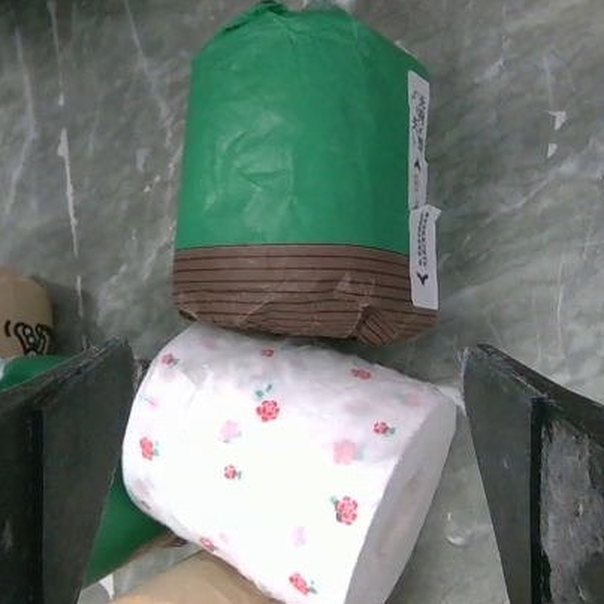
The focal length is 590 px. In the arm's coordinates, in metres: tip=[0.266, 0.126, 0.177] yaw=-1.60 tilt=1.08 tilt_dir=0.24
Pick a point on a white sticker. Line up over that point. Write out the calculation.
White sticker: at (423, 278)
Where the gripper would land: (460, 355)
Offset right in the picture ≈ -0.003 m
Offset up in the picture ≈ 0.032 m
Picture right, in the arm's axes = (cos(yaw), sin(yaw)) = (cos(-1.60), sin(-1.60)) = (-0.029, -1.000)
Picture up, in the arm's axes = (-sin(yaw), cos(yaw)) = (1.000, -0.029)
Move = offset right * picture right + offset up * picture up = -0.003 * (-0.029, -1.000) + 0.032 * (1.000, -0.029) = (0.032, 0.002) m
Goal = tip + move = (0.266, 0.126) + (0.032, 0.002) = (0.298, 0.128) m
Length of the move = sqrt(0.032^2 + 0.002^2) = 0.032 m
Lined up before the move (within 0.02 m)? 0.032 >= 0.02, so no
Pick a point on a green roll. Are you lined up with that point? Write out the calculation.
Green roll: at (127, 529)
Where the gripper would land: (460, 355)
Offset right in the picture ≈ -0.138 m
Offset up in the picture ≈ -0.083 m
Picture right, in the arm's axes = (cos(yaw), sin(yaw)) = (cos(-1.60), sin(-1.60)) = (-0.029, -1.000)
Picture up, in the arm's axes = (-sin(yaw), cos(yaw)) = (1.000, -0.029)
Move = offset right * picture right + offset up * picture up = -0.138 * (-0.029, -1.000) + (-0.083) * (1.000, -0.029) = (-0.079, 0.140) m
Goal = tip + move = (0.266, 0.126) + (-0.079, 0.140) = (0.187, 0.266) m
Length of the move = sqrt((-0.079)^2 + 0.140^2) = 0.161 m
Lined up (within 0.02 m)? 0.161 >= 0.02, so no
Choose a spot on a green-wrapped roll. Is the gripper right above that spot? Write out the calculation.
Green-wrapped roll: at (307, 220)
Where the gripper would land: (460, 355)
Offset right in the picture ≈ -0.036 m
Offset up in the picture ≈ 0.051 m
Picture right, in the arm's axes = (cos(yaw), sin(yaw)) = (cos(-1.60), sin(-1.60)) = (-0.029, -1.000)
Picture up, in the arm's axes = (-sin(yaw), cos(yaw)) = (1.000, -0.029)
Move = offset right * picture right + offset up * picture up = -0.036 * (-0.029, -1.000) + 0.051 * (1.000, -0.029) = (0.052, 0.035) m
Goal = tip + move = (0.266, 0.126) + (0.052, 0.035) = (0.318, 0.161) m
Length of the move = sqrt(0.052^2 + 0.035^2) = 0.063 m
Lined up (within 0.02 m)? 0.063 >= 0.02, so no
